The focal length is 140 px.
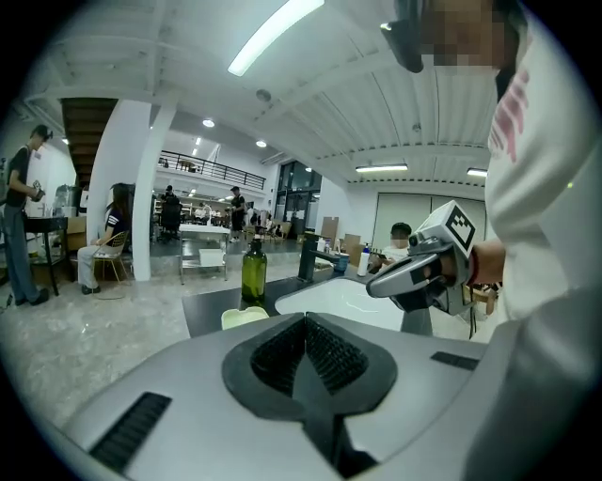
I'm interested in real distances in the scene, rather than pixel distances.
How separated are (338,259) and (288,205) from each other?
630.3cm

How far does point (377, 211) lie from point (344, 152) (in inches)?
95.94

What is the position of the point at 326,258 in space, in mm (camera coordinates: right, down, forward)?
(78, 55, 451)

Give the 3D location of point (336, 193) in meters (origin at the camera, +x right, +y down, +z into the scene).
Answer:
(1.308, -1.913, 5.289)

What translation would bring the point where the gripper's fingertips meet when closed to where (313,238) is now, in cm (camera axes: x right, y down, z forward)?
(3.1, -6.7, 39.5)

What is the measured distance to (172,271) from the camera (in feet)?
5.758

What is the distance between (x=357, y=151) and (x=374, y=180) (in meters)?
1.884

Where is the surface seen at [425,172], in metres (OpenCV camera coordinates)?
(3.153, -1.793, 2.747)

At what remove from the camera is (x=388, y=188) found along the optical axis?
4.091m

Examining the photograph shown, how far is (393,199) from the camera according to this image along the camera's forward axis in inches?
160.98

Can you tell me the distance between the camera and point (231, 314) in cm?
24.2

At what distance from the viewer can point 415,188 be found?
3507 mm

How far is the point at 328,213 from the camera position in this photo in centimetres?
553.3

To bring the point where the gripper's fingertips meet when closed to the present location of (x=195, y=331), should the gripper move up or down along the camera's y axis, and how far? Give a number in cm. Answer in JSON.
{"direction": "down", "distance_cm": 10.3}

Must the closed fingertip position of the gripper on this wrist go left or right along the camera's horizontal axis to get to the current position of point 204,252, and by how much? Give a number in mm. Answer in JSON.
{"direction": "left", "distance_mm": 1420}

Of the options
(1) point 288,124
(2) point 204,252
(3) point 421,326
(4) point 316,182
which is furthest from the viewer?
(4) point 316,182

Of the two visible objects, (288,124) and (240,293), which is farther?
(288,124)

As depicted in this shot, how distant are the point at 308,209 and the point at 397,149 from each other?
3.983 metres

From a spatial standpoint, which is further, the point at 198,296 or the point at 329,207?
the point at 329,207

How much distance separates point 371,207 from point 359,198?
0.519m

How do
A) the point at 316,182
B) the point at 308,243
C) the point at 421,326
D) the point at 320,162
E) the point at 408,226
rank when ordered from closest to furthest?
the point at 421,326 → the point at 308,243 → the point at 408,226 → the point at 320,162 → the point at 316,182

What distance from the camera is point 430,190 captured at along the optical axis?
3194 millimetres

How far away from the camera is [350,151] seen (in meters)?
2.888

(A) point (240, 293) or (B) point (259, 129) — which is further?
(B) point (259, 129)

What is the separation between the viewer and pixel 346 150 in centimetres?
288.8

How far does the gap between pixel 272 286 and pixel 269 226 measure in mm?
4600

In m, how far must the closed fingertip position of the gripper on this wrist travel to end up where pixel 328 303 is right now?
0.323
